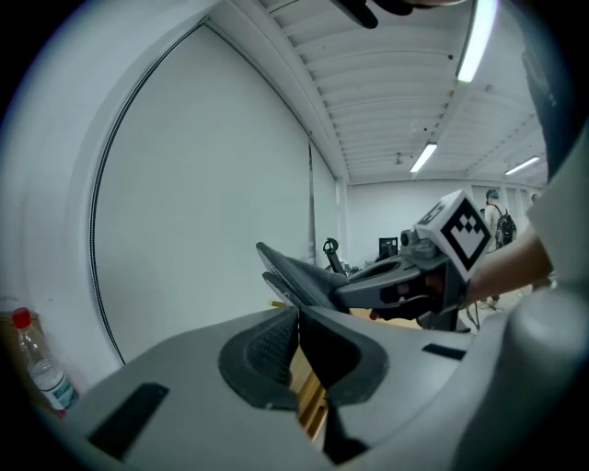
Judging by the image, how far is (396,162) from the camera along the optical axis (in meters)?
2.30

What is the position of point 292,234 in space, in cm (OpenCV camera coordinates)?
(-3.5, -2.0, 128.5)

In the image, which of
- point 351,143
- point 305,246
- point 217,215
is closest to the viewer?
point 217,215

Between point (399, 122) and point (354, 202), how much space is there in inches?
100.77

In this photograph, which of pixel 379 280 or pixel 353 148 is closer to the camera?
pixel 379 280

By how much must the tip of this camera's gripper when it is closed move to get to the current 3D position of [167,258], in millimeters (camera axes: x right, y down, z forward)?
(-462, 27, 277)

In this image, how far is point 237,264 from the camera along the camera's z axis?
2.297ft

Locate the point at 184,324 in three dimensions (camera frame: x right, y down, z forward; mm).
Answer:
(-428, 339, 394)

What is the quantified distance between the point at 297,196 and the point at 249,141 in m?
0.74

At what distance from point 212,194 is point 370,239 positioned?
4063mm

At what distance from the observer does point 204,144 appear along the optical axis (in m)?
0.51

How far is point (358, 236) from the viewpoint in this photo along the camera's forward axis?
3864 mm

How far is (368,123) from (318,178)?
4.289 feet

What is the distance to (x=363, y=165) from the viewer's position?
10.424ft

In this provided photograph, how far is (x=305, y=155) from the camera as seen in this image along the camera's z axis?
162.6cm

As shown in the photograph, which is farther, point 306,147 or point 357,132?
point 357,132

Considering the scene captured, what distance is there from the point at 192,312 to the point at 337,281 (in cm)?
59.3

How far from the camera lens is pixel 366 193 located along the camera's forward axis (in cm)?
385.4

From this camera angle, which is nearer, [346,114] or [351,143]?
[346,114]

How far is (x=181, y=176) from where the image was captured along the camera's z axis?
430 mm

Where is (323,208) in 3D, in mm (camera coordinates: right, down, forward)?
(458, -466, 2255)

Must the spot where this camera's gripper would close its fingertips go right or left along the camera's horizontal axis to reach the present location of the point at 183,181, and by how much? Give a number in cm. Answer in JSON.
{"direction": "left", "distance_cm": 45.1}

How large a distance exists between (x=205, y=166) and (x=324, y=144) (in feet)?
7.10

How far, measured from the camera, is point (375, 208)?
12.237 ft

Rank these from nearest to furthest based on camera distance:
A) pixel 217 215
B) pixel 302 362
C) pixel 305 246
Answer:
pixel 302 362 < pixel 217 215 < pixel 305 246

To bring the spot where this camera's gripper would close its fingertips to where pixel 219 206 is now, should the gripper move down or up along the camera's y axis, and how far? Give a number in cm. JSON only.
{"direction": "up", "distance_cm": 19.5}

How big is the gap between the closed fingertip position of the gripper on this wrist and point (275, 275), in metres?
0.05
